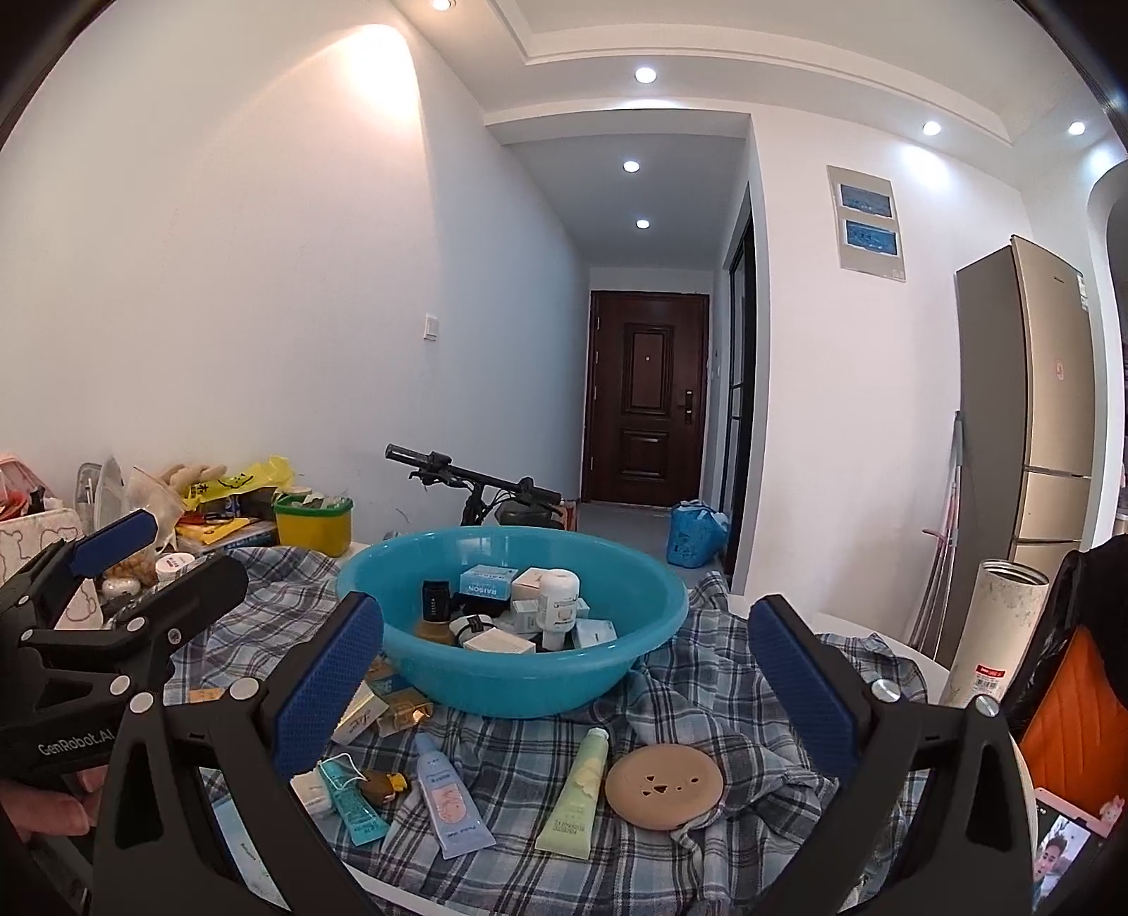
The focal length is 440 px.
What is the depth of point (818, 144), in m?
1.219
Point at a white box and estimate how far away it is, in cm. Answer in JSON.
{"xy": [495, 640], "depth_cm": 36.6}
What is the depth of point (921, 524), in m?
1.349
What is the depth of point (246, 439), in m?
0.794
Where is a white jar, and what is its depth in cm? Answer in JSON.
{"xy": [558, 599], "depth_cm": 40.1}
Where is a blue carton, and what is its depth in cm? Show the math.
Position in the image: (483, 580)
Edge pixels: (460, 577), (510, 585)
Apparent span = √((510 − 460)² + (585 − 577)²) = 51 px
Actual span ≈ 5.8 cm
Depth = focal length × actual span / apparent span = 440 × 5.8 / 51 = 50.0 cm
